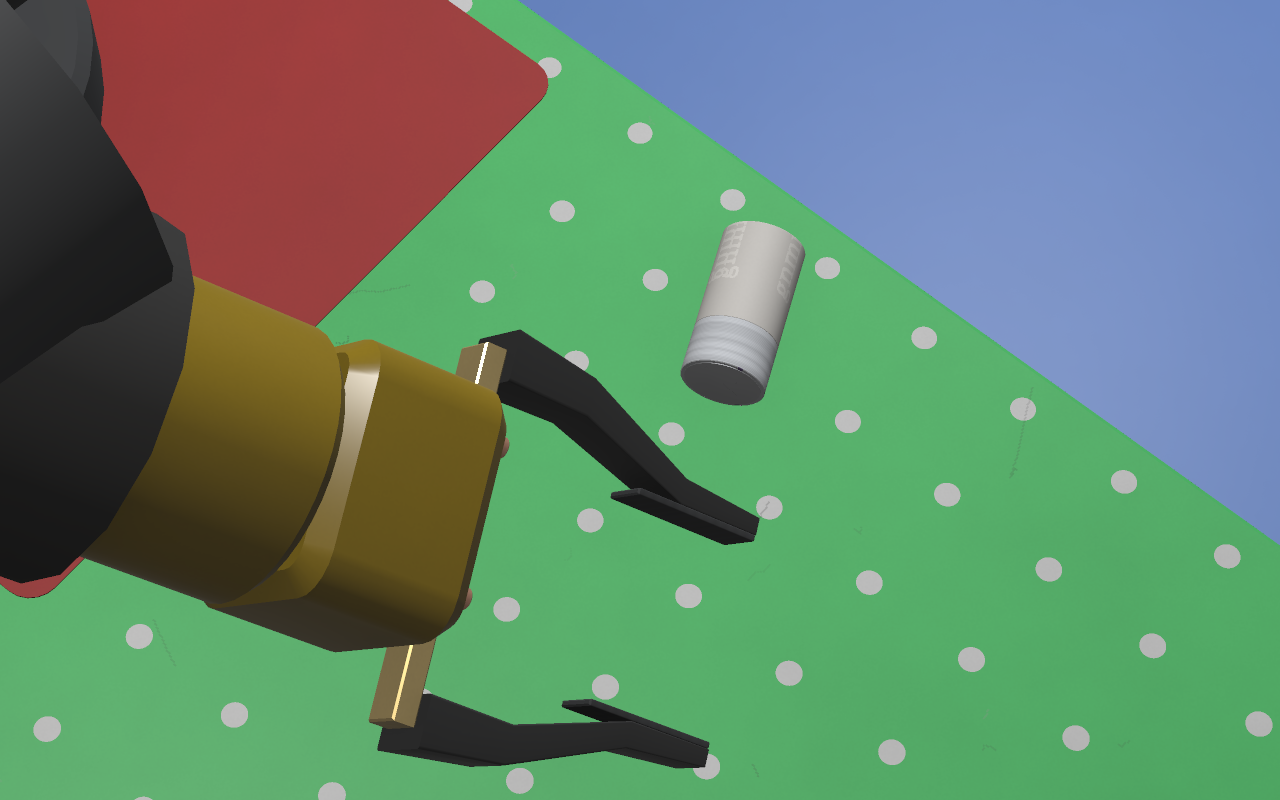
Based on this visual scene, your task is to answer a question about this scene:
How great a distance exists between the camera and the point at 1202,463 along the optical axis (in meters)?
1.960

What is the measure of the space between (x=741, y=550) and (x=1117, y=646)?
0.113m

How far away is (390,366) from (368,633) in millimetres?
57

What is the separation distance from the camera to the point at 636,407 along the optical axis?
38.57 inches

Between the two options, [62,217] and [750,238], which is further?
[750,238]

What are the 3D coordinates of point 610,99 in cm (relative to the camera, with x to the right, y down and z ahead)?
(-0.9, -9.5, 103.0)

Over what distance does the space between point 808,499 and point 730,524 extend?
21.6 centimetres

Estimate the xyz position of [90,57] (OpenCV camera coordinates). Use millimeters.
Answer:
(-168, -105, 996)

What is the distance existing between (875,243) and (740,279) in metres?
1.063

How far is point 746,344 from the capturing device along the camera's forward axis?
0.962 meters

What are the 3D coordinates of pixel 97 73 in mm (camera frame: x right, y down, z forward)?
(-168, -101, 1008)

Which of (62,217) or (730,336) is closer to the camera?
(62,217)

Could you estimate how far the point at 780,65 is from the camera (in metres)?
2.085

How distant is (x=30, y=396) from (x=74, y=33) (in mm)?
396

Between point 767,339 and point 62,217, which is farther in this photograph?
point 767,339

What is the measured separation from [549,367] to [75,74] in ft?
1.043

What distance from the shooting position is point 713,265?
98.4 centimetres

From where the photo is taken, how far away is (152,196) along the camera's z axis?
101.0 centimetres

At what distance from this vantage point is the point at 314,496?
0.662m

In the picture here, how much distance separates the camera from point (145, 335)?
2.075 ft

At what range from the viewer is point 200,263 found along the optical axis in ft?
3.277
